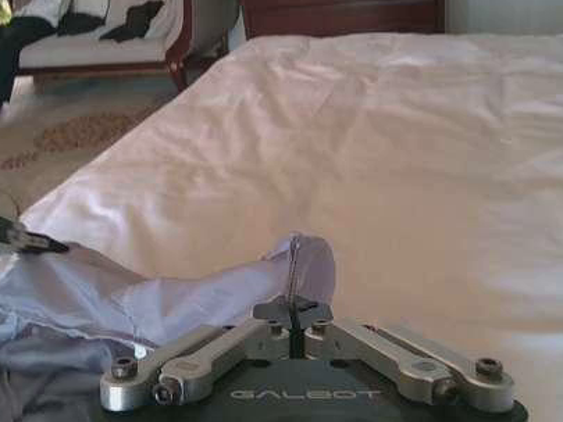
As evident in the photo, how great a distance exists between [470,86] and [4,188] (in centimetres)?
225.5

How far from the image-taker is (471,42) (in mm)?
1484

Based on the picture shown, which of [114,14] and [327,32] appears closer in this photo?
[327,32]

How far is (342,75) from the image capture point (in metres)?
1.356

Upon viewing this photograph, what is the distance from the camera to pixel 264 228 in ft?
2.546

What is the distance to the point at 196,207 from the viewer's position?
0.844 metres

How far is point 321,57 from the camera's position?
5.018 feet

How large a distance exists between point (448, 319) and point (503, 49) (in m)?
1.075

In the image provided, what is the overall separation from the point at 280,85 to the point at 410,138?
48.0 cm

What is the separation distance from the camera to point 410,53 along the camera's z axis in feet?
4.804

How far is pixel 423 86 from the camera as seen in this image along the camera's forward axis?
1.215 m

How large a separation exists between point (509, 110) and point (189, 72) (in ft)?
8.886

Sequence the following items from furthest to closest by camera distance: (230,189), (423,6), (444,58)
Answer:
(423,6) > (444,58) > (230,189)

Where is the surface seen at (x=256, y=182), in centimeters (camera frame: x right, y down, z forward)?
(-4.1, -4.7, 88.8)

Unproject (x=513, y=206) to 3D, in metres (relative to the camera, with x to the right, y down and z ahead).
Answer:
(0.314, -0.007, 0.746)

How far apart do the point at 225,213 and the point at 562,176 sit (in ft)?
1.607

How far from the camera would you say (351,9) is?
3.038 metres

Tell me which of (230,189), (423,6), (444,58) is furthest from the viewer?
(423,6)

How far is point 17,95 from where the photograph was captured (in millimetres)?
4067

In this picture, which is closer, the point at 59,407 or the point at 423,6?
the point at 59,407

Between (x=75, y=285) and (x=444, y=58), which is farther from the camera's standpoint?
(x=444, y=58)

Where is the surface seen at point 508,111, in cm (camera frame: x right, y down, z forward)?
(43.7, -19.3, 105.6)

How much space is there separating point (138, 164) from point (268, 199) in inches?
12.11
